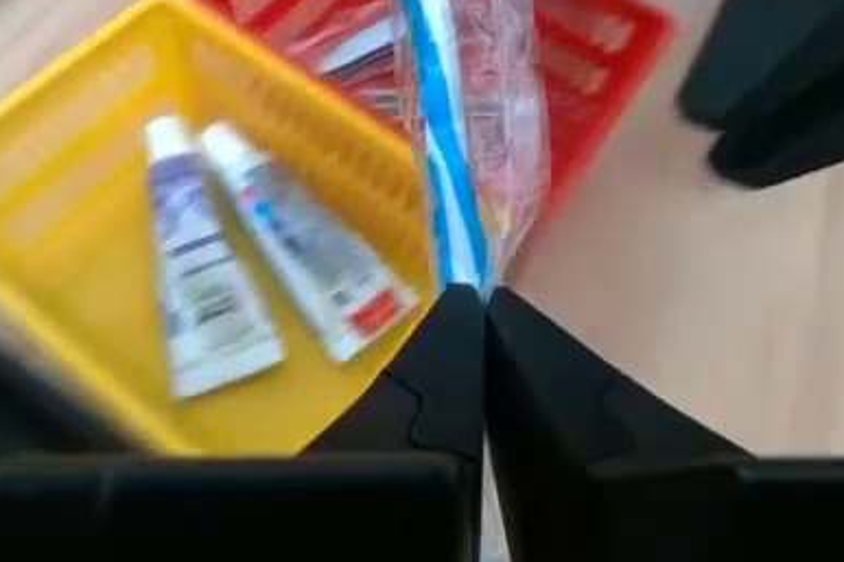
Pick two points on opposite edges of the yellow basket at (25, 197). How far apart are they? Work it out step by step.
Physical size: about 11.5 cm
Edges: (55, 362), (322, 86)
Size in pixels = sqrt((322 - 55)^2 + (362 - 86)^2) = 384 px
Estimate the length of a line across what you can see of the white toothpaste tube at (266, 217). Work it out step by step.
Physical size: about 9.5 cm
Edges: (203, 154), (383, 333)
Size in pixels = sqrt((383 - 203)^2 + (333 - 154)^2) = 254 px
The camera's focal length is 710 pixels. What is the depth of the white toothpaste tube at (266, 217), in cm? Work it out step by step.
Depth = focal length * physical size / size in pixels = 710 * 9.5 / 254 = 26.6 cm
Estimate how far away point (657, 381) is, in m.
0.258
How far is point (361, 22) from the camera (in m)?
0.315
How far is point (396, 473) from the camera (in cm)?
3.5
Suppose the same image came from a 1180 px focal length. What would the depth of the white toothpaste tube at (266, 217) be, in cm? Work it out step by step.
Depth = focal length * physical size / size in pixels = 1180 * 9.5 / 254 = 44.1 cm
